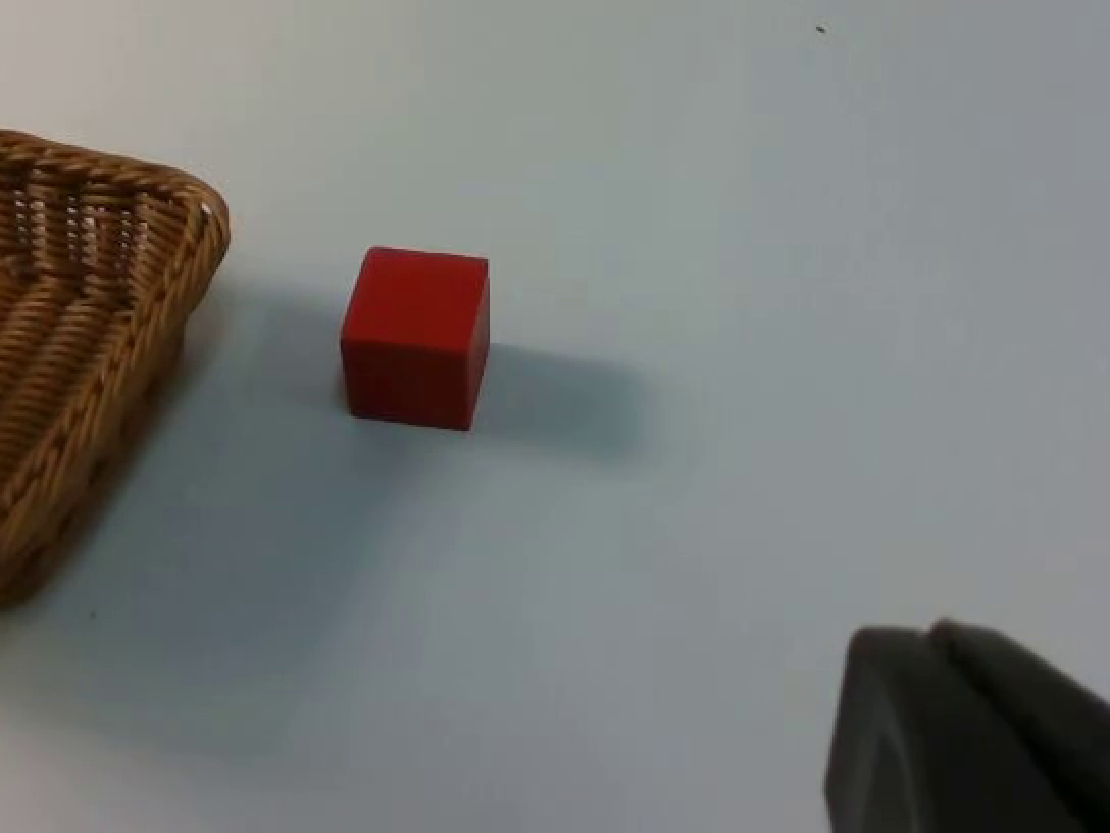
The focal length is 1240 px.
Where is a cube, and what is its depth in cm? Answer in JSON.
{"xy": [413, 337], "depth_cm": 46.0}
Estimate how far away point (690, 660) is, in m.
0.43
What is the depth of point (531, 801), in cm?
39.9
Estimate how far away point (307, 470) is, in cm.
48.5
